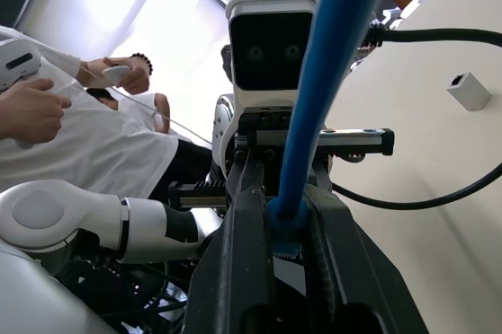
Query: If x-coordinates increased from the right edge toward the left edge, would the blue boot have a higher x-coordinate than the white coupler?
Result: yes
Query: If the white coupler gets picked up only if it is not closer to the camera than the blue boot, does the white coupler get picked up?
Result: yes
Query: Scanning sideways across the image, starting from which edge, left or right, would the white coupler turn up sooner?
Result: right
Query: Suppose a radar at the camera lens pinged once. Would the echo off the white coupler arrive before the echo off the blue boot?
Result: no
